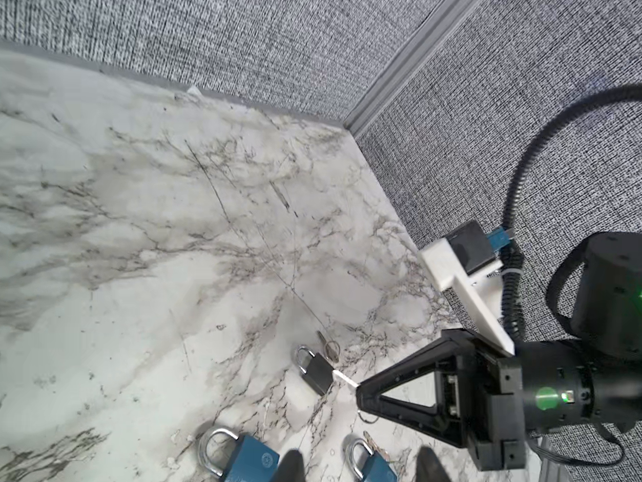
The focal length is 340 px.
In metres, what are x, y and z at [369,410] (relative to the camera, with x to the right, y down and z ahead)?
(0.036, 0.116, 0.241)

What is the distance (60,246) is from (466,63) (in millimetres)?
663

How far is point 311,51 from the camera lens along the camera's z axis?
0.581 meters

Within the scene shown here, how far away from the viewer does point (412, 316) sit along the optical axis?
527 mm

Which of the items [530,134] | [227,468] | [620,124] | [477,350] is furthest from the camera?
[530,134]

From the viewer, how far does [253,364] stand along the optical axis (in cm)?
31.9

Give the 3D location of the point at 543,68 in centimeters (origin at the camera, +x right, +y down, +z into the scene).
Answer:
(37.5, -26.9, 56.1)

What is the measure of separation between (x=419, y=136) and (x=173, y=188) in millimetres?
508

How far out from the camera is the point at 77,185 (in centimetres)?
31.4

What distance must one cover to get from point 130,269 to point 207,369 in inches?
3.90

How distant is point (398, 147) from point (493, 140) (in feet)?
0.630

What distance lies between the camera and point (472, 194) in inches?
25.57

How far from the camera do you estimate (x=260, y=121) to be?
0.541 m

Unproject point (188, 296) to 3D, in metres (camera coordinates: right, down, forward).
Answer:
(-0.116, 0.047, 0.318)

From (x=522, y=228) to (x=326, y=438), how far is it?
1.642ft

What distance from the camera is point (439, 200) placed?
69.2cm

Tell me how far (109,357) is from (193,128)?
0.273 m

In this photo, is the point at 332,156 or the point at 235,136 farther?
the point at 332,156

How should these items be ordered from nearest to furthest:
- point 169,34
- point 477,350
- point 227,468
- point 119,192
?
point 477,350 < point 227,468 < point 119,192 < point 169,34

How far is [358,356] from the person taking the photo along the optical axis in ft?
1.337

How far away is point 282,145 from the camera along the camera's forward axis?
543 millimetres

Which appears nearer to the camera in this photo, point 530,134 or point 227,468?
point 227,468

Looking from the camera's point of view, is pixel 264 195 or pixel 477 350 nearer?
pixel 477 350
